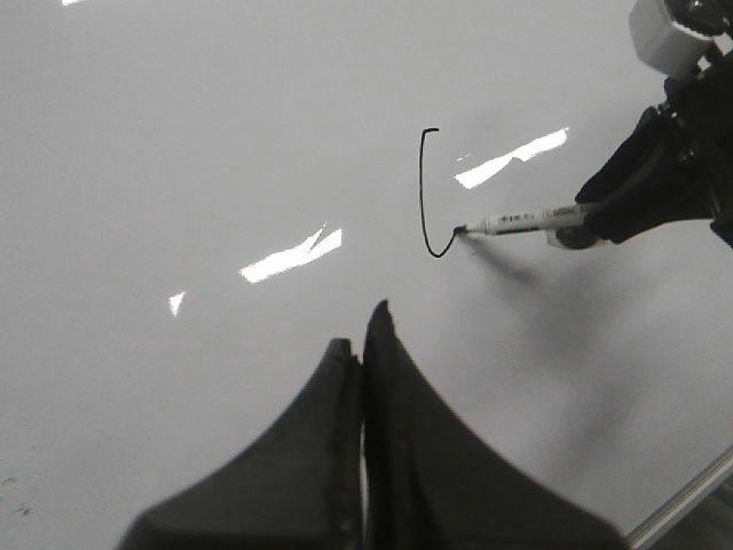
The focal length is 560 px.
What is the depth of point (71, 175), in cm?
33.0
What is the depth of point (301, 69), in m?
0.389
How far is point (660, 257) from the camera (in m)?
0.472
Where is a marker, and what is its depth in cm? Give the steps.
Position in the image: (566, 217)
Edge pixels: (456, 231), (585, 214)
Span in pixels = √((585 − 456)² + (231 − 214)²) = 130 px
True span ≈ 8.9 cm
Depth = focal length × true span ÷ span in pixels = 560 × 8.9 ÷ 130 = 38.3 cm
